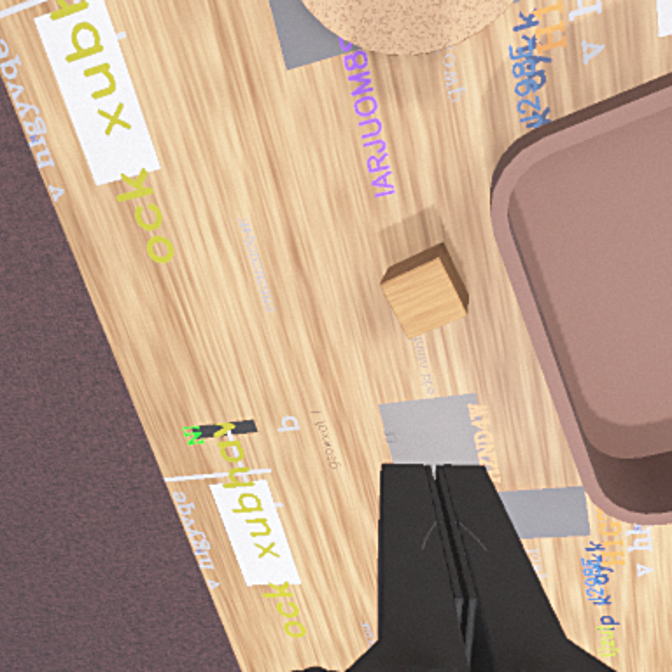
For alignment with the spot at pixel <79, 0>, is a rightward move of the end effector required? No
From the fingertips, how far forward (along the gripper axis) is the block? About 0.105 m, forward only.
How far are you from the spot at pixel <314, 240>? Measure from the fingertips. 0.145 m.
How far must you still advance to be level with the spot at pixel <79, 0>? About 0.151 m, forward only.
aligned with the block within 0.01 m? No
